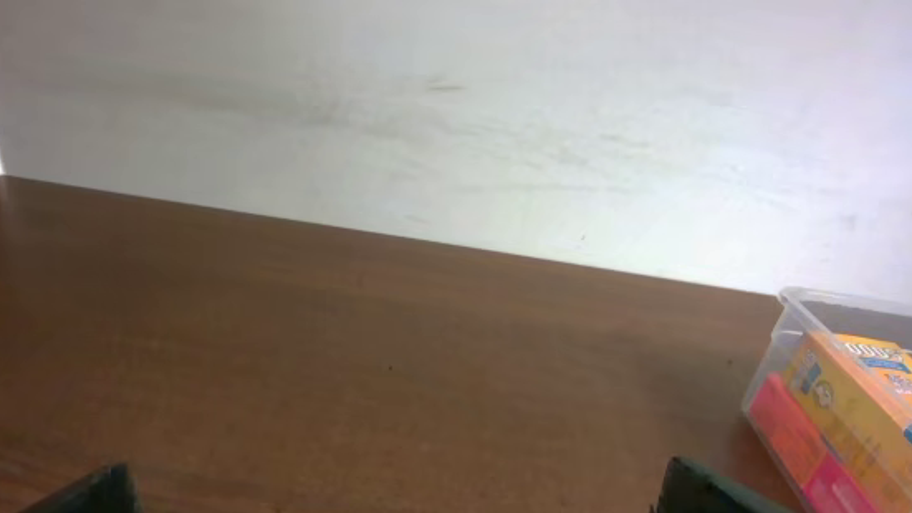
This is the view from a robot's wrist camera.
Is the container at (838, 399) less than 20 cm away from the gripper tips or not?
[a] No [b] Yes
[a] No
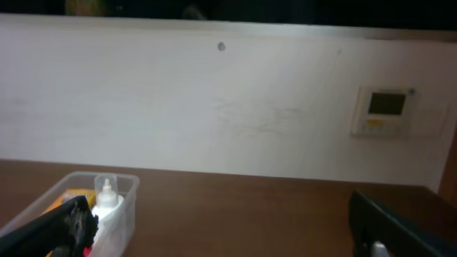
Is the container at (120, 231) less than 21 cm away from the gripper tips or not?
[a] Yes [b] No
[b] No
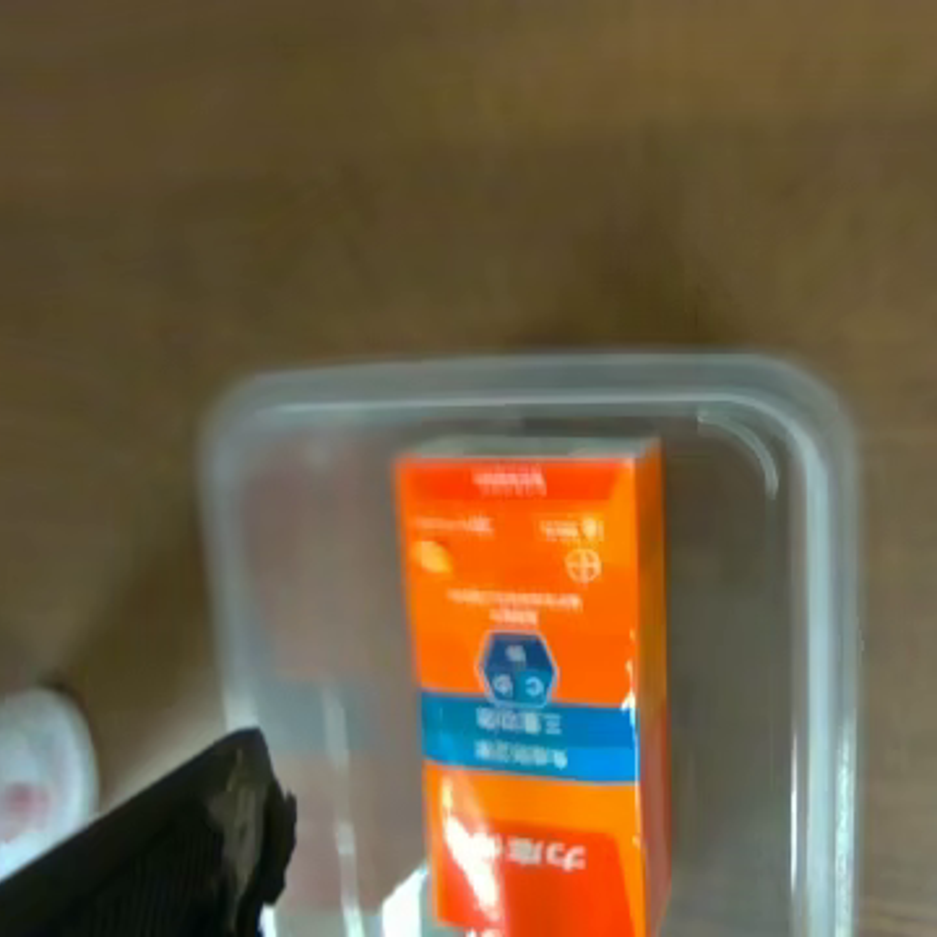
Is the box at (527, 511) less than 8 cm away from the gripper tips or not?
[a] No [b] Yes
[a] No
